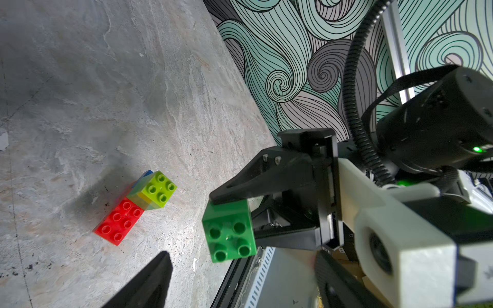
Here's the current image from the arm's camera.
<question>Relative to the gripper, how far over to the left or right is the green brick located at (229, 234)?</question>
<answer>left by 1.0 cm</answer>
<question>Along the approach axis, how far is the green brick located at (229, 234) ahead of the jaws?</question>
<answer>2.3 cm</answer>
